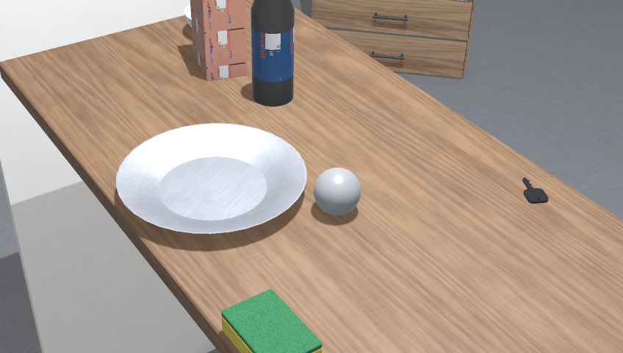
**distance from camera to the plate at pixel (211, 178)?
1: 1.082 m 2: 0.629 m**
1: 1.082 m

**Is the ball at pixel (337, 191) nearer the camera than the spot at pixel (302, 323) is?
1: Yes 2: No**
2: No

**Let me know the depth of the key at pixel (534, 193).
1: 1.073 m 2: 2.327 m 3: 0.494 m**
1: 1.073 m

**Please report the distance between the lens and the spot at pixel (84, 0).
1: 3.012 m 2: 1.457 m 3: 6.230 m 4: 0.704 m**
2: 1.457 m

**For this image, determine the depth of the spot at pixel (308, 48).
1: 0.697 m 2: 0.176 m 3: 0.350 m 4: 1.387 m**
4: 1.387 m

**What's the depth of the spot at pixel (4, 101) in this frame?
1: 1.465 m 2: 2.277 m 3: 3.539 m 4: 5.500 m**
1: 1.465 m

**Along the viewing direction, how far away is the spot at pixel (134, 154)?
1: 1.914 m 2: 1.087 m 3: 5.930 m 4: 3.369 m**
2: 1.087 m

